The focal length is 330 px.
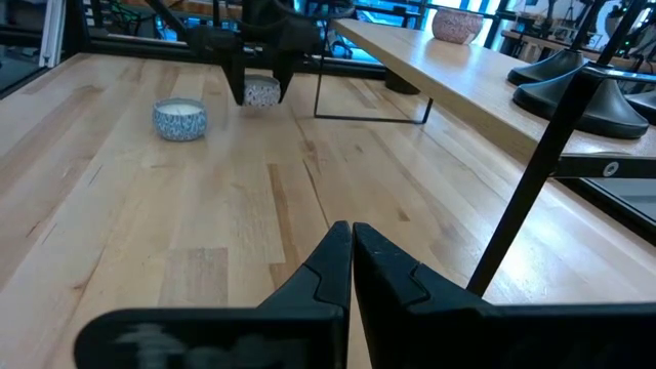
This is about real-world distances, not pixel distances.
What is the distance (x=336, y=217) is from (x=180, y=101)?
0.25 meters

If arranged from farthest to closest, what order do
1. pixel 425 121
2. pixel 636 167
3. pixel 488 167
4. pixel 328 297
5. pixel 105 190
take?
pixel 425 121 → pixel 488 167 → pixel 105 190 → pixel 636 167 → pixel 328 297

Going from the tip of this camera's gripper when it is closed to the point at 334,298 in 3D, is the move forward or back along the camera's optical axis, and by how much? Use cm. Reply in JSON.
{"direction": "back", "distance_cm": 4.9}

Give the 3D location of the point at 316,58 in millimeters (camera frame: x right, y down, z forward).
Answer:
(-22, -278, 743)

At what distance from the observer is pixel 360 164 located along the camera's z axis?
417 millimetres

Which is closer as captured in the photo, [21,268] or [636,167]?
[636,167]

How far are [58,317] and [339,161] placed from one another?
0.30 metres

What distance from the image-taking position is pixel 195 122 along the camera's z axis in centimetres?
39.0

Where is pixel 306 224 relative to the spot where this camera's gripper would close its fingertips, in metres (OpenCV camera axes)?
(-0.028, 0.018, 0.192)

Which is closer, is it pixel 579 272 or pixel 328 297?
pixel 328 297

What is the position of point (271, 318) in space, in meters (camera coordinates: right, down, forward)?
(-0.006, 0.014, 0.035)

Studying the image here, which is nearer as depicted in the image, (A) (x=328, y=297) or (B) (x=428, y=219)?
(A) (x=328, y=297)

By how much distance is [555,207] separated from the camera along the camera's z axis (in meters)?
0.40

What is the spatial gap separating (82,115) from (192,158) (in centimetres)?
17.3

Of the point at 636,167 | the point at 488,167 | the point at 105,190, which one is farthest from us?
the point at 488,167

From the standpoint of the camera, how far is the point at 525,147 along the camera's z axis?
0.499ft

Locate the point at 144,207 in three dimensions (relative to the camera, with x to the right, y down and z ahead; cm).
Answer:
(-15.6, 2.0, 28.6)

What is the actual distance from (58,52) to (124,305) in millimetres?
555

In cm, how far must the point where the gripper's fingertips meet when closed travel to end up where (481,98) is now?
13.5

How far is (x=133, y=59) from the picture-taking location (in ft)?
2.09

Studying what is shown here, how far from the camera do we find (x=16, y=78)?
468 mm

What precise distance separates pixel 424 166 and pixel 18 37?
2.368ft

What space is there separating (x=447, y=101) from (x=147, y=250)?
0.766ft

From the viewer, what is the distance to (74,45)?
605 millimetres

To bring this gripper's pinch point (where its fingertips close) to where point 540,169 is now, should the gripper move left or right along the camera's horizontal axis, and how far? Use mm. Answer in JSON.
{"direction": "right", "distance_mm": 80}

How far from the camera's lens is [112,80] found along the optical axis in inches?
20.70

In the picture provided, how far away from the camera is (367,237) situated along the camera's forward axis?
93mm
